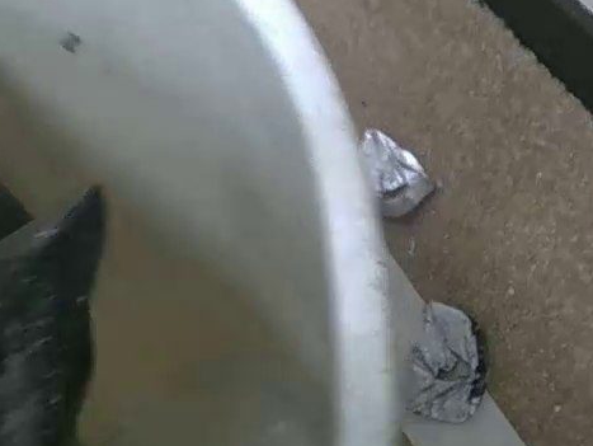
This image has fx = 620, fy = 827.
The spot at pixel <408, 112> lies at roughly 46.2cm from the camera.
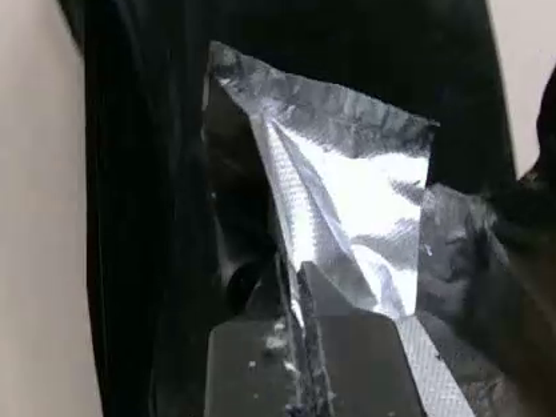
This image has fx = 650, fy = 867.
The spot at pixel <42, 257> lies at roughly 42.6cm from the camera.
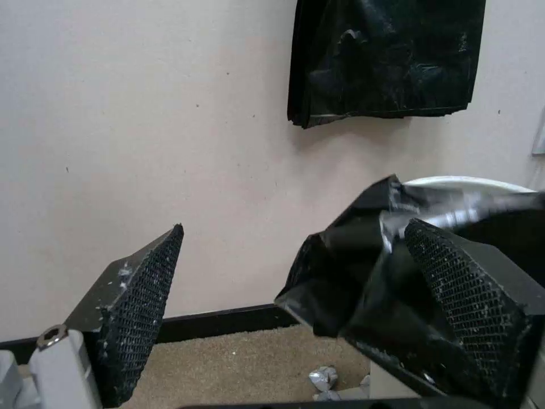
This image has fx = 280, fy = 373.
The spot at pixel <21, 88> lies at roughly 48.4cm from the camera.
